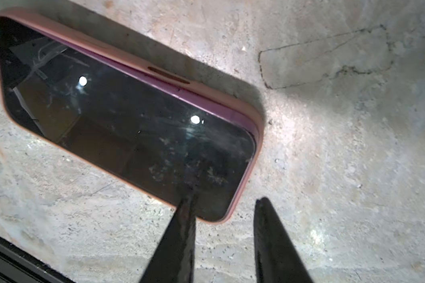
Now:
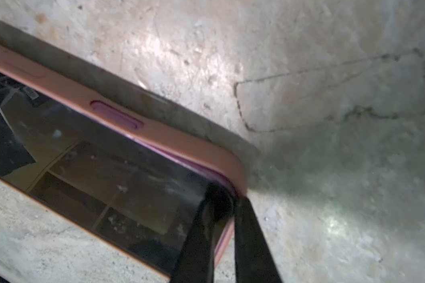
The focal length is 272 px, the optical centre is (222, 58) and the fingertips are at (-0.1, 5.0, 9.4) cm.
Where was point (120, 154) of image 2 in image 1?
[166, 110]
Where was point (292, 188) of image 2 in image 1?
[297, 133]
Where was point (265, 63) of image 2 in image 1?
[282, 36]
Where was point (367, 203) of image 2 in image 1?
[351, 139]
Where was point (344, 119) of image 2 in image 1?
[336, 76]
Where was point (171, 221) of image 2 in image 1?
[203, 166]
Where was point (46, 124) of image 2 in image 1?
[102, 90]
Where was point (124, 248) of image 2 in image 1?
[159, 195]
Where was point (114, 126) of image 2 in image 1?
[162, 88]
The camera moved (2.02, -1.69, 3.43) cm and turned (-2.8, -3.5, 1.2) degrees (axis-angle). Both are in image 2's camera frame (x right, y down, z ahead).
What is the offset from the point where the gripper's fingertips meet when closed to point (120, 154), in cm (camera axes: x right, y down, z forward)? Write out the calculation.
Match in image 1: (166, 110)
Lens distortion: small
Without the rotation = (166, 110) rotated by (2.8, 3.5, -1.2) degrees = (184, 97)
Shift in x = 184 − 120 = 64 px
Pixels from centre = 184 − 222 = -38 px
Depth = (focal length × move right − pixels from centre × move ahead) ÷ shift = (272 × 2.02 − (-38) × 3.43) ÷ 64 = (549.44 − (-130.34)) ÷ 64 = 679.78 ÷ 64 = 10.6 cm
Right of the camera ≈ -4.0 cm
Down from the camera ≈ 3.5 cm
Offset = (right, down, depth) − fingertips = (-4.0, 3.5, 10.6) − (-0.1, 5.0, 9.4) = (-3.9, -1.5, 1.2) cm
Would the fingertips close on that exact spot? no
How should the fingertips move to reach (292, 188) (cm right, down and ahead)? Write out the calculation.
Match in image 1: (297, 133)
Lens distortion: small
Without the rotation = (297, 133) rotated by (2.8, 3.5, -1.2) degrees = (316, 118)
Shift in y = 118 − 188 = -70 px
Pixels from centre = 118 − 58 = 60 px
Depth = (focal length × move down − pixels from centre × move ahead) ÷ shift = (272 × (-1.69) − 60 × 3.43) ÷ (-70) = (-459.68 − 205.8) ÷ (-70) = -665.48 ÷ (-70) = 9.5 cm
Right of the camera ≈ 2.4 cm
Down from the camera ≈ 4.3 cm
Offset = (right, down, depth) − fingertips = (2.4, 4.3, 9.5) − (-0.1, 5.0, 9.4) = (2.5, -0.7, 0.1) cm
Would the fingertips close on that exact spot? maybe
